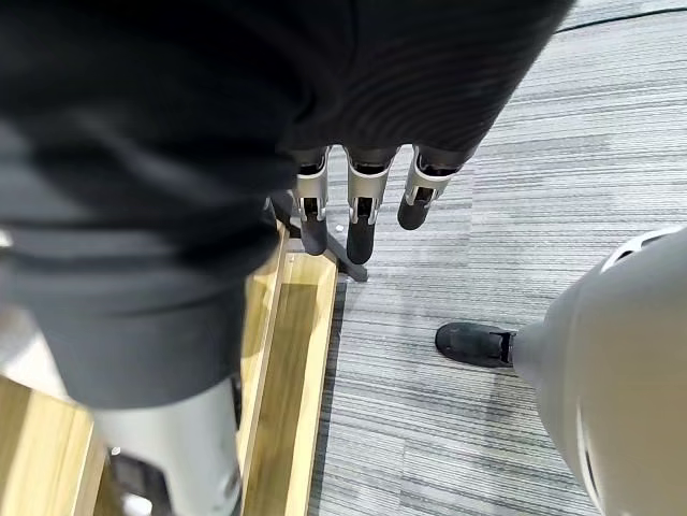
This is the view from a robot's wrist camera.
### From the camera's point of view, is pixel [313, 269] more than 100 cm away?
No

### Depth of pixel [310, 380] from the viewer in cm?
About 51.8 cm

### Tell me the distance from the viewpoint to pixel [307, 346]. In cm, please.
About 53.0 cm

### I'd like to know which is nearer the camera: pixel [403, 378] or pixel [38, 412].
Pixel [38, 412]

